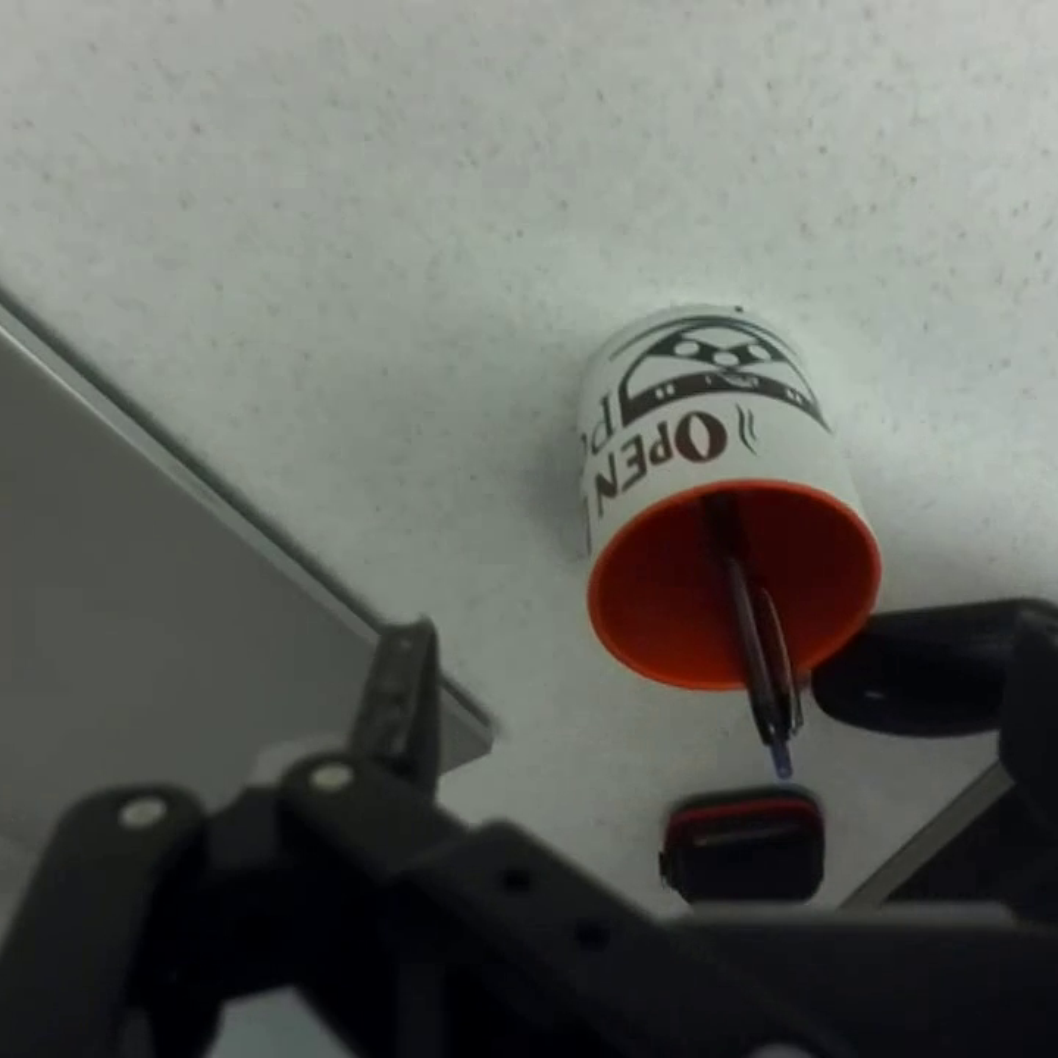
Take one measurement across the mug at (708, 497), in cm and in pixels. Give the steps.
True size: about 7.3 cm
Endpoints: (586, 526), (845, 465)
Apparent size = sqrt((845 - 586)^2 + (526 - 465)^2) = 266 px
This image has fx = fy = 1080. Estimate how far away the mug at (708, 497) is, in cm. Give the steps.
Depth = focal length * true size / apparent size = 1080 * 7.3 / 266 = 29.6 cm
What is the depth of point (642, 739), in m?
0.494
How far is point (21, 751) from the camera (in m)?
0.476
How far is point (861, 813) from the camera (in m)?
0.526
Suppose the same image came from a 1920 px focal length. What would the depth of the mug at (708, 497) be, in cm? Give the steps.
Depth = focal length * true size / apparent size = 1920 * 7.3 / 266 = 52.7 cm
